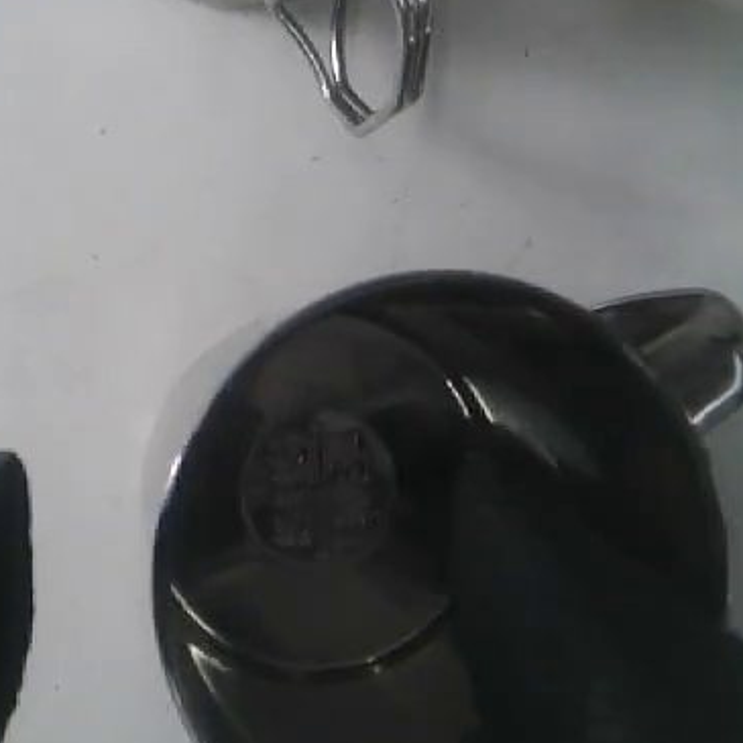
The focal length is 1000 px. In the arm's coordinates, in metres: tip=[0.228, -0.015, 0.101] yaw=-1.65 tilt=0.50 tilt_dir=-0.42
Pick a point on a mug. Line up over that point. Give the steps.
Mug: pixel (306, 448)
Going straight down, the gripper lands at: (158, 456)
Gap right in the picture ≈ 0.028 m
Gap up in the picture ≈ 0.003 m
Picture right, in the arm's axes = (cos(yaw), sin(yaw)) = (cos(-1.65), sin(-1.65)) = (-0.079, -0.997)
Picture up, in the arm's axes = (-sin(yaw), cos(yaw)) = (0.997, -0.079)
Move = gap right · picture right + gap up · picture up = 0.028 · (-0.079, -0.997) + 0.003 · (0.997, -0.079) = (0.001, -0.028) m
Goal = tip + move = (0.228, -0.015) + (0.001, -0.028) = (0.229, -0.043) m
Distance to move = √(0.001² + (-0.028)²) = 0.028 m
Already lined up (within 0.02 m)? 0.028 ≥ 0.02, so no
